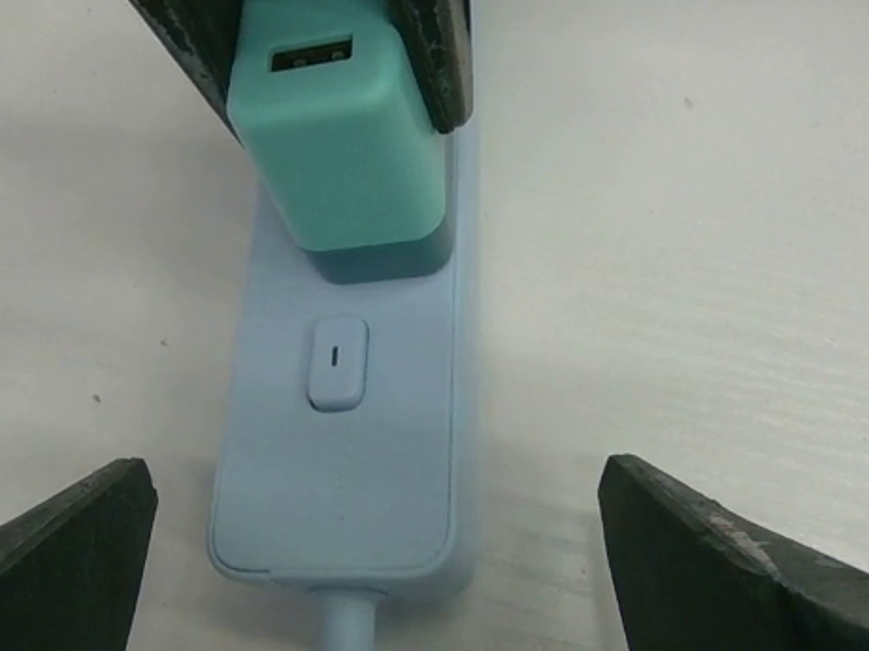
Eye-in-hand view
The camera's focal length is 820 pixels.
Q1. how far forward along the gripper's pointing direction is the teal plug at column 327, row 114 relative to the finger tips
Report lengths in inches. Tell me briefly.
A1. Roughly 0.7 in.

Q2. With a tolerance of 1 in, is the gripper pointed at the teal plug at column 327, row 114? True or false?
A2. False.

